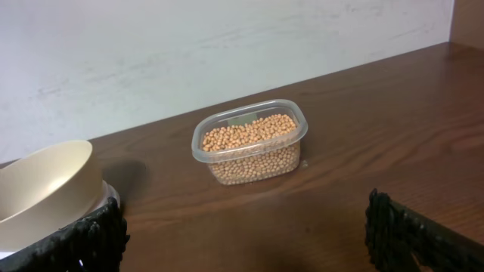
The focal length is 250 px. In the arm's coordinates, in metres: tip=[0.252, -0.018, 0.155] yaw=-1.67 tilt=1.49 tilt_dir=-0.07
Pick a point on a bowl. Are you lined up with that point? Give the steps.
Bowl: pixel (51, 181)
Spot straight below the gripper: below the image
Offset right in the image ≈ -0.337 m
Offset up in the image ≈ 0.229 m
Image right, in the arm's axes = (cos(yaw), sin(yaw)) = (cos(-1.67), sin(-1.67)) = (-0.099, -0.995)
Image up, in the arm's axes = (-sin(yaw), cos(yaw)) = (0.995, -0.099)
Move = offset right · image right + offset up · image up = -0.337 · (-0.099, -0.995) + 0.229 · (0.995, -0.099) = (0.261, 0.313) m
Target = tip + move = (0.252, -0.018) + (0.261, 0.313) = (0.513, 0.295) m
Distance to move = √(0.261² + 0.313²) = 0.408 m
Lined up (within 0.02 m)? 0.408 ≥ 0.02, so no
